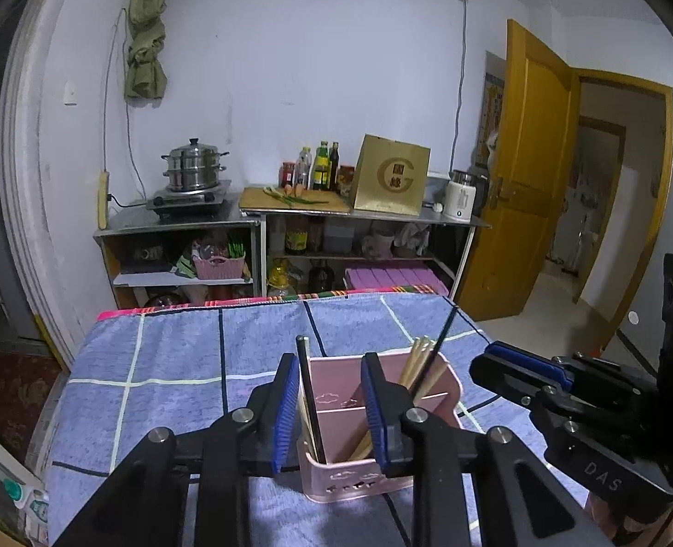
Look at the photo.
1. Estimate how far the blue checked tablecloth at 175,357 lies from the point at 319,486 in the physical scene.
30.2 centimetres
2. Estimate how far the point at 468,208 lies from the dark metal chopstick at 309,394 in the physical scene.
129.6 centimetres
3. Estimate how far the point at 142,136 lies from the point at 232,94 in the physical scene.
53.1 centimetres
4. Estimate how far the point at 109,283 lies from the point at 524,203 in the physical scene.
224.0 centimetres
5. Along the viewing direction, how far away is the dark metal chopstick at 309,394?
16.8 centimetres
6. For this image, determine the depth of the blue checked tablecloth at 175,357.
38.2 centimetres
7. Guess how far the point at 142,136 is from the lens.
111.0 centimetres
